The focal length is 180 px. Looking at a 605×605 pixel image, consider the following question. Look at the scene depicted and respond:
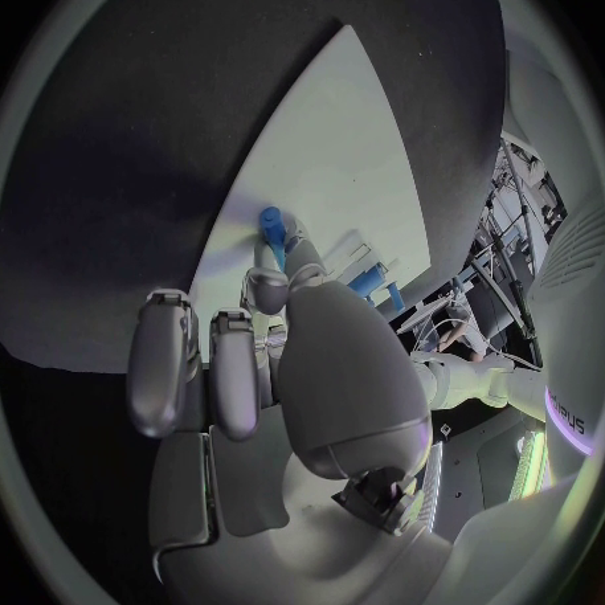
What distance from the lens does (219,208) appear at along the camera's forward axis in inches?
3.84

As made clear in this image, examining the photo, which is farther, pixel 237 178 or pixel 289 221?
pixel 289 221

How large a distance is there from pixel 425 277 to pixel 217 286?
1.509ft

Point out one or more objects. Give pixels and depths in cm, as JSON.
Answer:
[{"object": "small blue peg", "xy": [272, 224], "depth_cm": 10.5}]

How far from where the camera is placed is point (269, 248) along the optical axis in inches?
4.70

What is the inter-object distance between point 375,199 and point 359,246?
0.123 feet

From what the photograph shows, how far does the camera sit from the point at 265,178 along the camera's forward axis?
90mm

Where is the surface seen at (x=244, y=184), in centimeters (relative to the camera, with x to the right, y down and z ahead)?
(-3.2, -5.3, 8.8)

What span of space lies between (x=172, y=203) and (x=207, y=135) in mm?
39

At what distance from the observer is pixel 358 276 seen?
7.51 inches

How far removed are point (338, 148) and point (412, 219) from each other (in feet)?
0.425

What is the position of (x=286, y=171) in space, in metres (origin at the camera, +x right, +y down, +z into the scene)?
(-0.009, -0.060, 0.091)

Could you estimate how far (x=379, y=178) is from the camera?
0.374 feet

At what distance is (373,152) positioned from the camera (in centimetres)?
9.6

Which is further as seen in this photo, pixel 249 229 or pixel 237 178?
pixel 249 229

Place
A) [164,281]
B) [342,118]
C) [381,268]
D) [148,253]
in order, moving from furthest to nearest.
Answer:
[381,268]
[164,281]
[148,253]
[342,118]

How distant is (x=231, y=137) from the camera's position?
0.226 feet

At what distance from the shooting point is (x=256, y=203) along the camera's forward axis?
0.101 metres
